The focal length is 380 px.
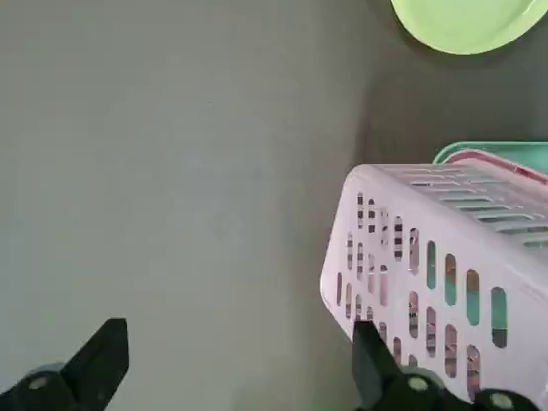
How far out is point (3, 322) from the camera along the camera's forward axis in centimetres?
61.6

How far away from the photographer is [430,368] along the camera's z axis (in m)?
0.227

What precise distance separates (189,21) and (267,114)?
0.143 meters

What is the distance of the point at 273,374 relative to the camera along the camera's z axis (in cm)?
61.4

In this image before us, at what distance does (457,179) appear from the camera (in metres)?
0.313

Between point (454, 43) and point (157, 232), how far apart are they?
0.446 meters

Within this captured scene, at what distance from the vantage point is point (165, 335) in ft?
1.977

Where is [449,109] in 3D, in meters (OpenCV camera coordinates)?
(0.213, -0.117, 0.466)

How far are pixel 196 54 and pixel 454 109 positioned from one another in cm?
32.0

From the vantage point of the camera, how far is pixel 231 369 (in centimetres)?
61.6

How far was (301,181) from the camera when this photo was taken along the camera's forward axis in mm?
506

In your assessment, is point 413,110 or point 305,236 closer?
point 413,110

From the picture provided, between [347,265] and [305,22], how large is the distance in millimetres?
291

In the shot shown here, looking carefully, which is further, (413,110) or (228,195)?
(228,195)

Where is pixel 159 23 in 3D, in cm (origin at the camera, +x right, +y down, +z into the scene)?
(-13.8, -21.9, 45.3)

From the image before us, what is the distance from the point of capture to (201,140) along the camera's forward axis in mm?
496

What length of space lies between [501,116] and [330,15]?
0.238 m

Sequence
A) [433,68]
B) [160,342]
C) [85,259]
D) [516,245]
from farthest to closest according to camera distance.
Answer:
[160,342] → [85,259] → [433,68] → [516,245]

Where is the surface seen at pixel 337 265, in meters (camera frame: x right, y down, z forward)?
(0.055, 0.052, 0.340)

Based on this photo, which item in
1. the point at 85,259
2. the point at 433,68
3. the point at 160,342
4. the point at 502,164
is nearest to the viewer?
the point at 502,164

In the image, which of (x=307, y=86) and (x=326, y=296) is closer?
(x=326, y=296)

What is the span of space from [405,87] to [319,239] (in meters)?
0.223

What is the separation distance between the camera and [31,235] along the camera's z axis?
1.832ft
